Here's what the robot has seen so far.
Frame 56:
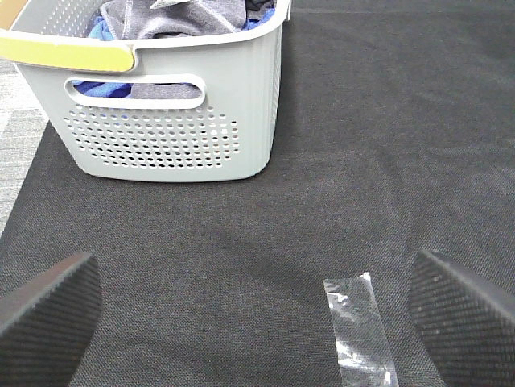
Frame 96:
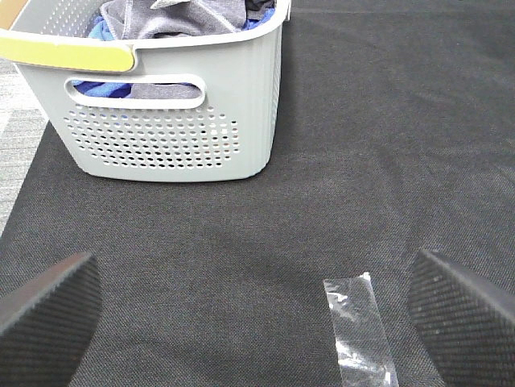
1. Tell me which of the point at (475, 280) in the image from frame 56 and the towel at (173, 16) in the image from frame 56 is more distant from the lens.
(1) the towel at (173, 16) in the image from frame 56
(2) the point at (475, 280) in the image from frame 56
(1)
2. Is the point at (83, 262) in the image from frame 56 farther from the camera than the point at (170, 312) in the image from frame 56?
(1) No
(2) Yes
(1)
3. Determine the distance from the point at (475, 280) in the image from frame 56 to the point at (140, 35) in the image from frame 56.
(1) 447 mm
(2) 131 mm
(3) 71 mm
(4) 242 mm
(1)
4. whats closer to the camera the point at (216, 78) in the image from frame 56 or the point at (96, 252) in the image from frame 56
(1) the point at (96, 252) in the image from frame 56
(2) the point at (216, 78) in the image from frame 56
(2)
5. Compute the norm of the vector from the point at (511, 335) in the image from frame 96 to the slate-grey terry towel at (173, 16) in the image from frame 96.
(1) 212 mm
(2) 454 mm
(2)
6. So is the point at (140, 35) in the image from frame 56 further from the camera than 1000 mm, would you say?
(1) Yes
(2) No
(2)
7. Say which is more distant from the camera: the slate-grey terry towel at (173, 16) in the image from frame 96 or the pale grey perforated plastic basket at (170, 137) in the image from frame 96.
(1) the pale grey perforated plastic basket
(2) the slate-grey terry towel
(2)
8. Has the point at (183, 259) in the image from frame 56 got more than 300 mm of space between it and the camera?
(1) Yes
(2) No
(1)
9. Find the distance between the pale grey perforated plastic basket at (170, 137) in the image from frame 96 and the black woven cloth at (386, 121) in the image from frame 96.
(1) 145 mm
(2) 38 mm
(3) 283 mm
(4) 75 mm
(3)
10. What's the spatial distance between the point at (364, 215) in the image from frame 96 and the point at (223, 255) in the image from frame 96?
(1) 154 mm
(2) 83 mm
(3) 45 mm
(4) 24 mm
(1)
